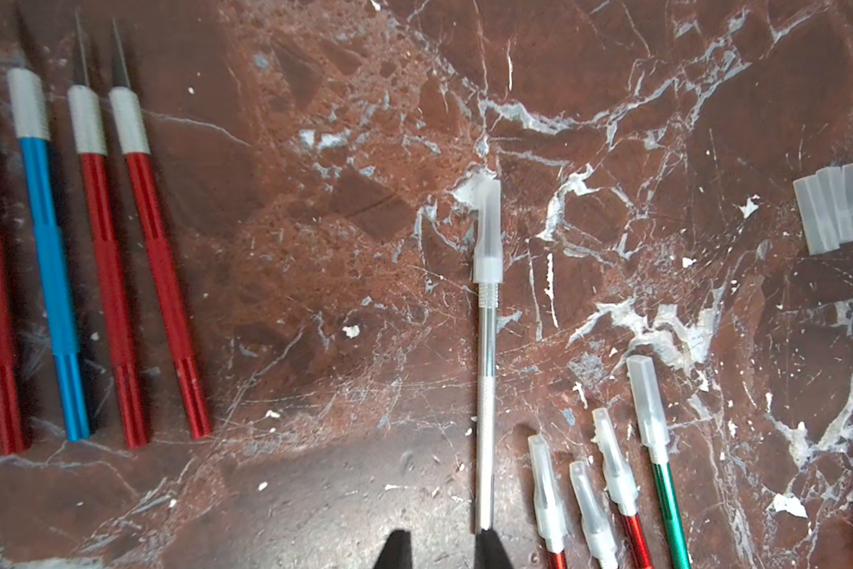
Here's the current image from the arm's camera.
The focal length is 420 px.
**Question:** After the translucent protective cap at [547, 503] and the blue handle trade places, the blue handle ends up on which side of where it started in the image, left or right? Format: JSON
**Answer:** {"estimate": "right"}

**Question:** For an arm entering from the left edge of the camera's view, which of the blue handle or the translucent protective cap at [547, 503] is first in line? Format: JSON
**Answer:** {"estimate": "the blue handle"}

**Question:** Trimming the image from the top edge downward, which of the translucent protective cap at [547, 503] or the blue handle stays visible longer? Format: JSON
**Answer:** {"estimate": "the translucent protective cap"}

